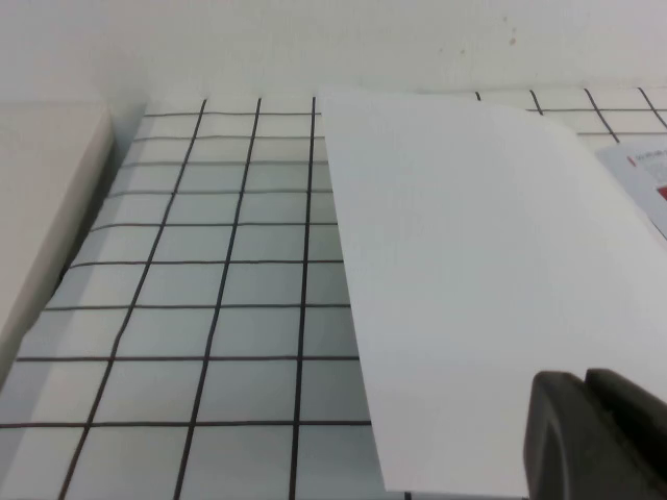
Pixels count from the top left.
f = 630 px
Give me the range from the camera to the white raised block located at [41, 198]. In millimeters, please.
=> ~438 mm
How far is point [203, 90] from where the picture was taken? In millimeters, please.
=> ~579 mm
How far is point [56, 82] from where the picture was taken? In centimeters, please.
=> ~56.7 cm
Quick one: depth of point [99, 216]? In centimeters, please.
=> ~45.6 cm
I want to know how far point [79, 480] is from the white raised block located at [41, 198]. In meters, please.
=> ~0.224 m
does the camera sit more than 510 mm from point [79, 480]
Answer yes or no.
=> No
